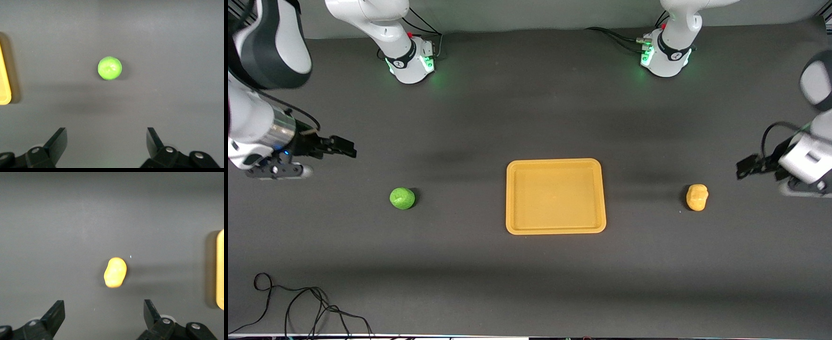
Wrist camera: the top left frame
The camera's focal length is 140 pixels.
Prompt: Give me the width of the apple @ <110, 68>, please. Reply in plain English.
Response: Width-wise, the apple @ <110, 68> comes in at 7.4 centimeters.

